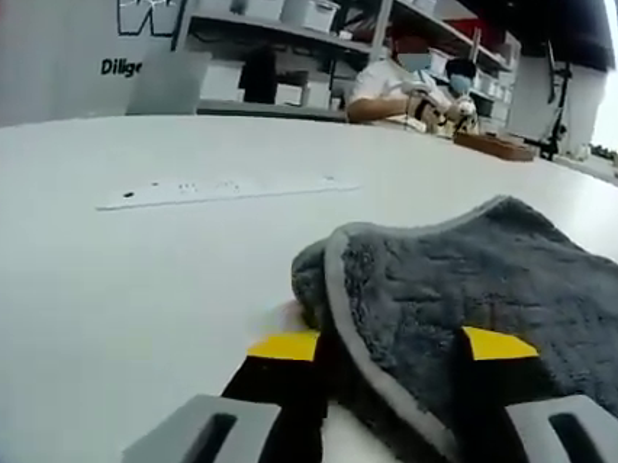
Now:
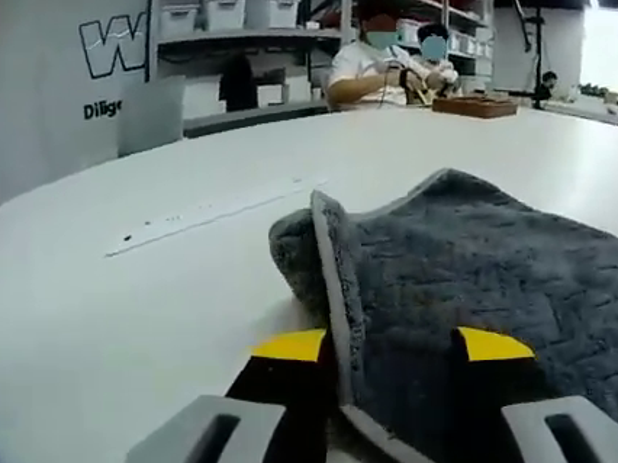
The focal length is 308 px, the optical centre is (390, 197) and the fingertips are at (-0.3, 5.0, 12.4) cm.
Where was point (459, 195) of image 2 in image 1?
[517, 223]
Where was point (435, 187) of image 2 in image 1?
[497, 211]
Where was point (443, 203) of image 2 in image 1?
[503, 229]
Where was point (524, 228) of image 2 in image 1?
[579, 268]
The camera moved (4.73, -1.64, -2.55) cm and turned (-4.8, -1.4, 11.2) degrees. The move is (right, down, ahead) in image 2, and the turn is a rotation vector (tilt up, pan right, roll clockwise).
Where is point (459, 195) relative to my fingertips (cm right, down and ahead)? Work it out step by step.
Same point in image 1: (517, 223)
Lens distortion: too large to triangulate
Depth ~ 27.8 cm
Right of the camera = (x - centre x) * depth / focal length = (459 - 390) * 27.8 / 308 = 6.2 cm
Down from the camera = (y - centre y) * depth / focal length = (195 - 197) * 27.8 / 308 = -0.2 cm
From the fingertips = (right, down, depth) - fingertips = (6.2, -0.2, 27.8) - (-0.3, 5.0, 12.4) = (6.5, -5.2, 15.4) cm
Between the fingers? no
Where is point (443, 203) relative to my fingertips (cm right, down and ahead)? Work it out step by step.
Same point in image 1: (503, 229)
Lens distortion: too large to triangulate
Depth ~ 27.0 cm
Right of the camera = (x - centre x) * depth / focal length = (443 - 390) * 27.0 / 308 = 4.6 cm
Down from the camera = (y - centre y) * depth / focal length = (203 - 197) * 27.0 / 308 = 0.5 cm
From the fingertips = (right, down, depth) - fingertips = (4.6, 0.5, 27.0) - (-0.3, 5.0, 12.4) = (4.9, -4.5, 14.6) cm
Between the fingers? no
